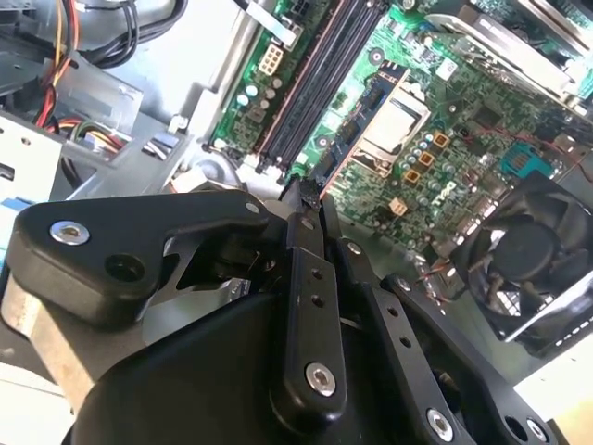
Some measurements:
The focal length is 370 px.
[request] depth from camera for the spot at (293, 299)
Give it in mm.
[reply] That's 80 mm.
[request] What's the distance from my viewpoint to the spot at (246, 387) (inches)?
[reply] Somewhere near 2.5 in.
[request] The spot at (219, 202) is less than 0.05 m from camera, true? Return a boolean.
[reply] false
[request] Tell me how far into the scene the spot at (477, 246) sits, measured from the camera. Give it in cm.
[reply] Approximately 28.5 cm.
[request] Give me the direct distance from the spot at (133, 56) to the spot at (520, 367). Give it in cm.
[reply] It comes to 35.3 cm.
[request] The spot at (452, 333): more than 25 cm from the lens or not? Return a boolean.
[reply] false
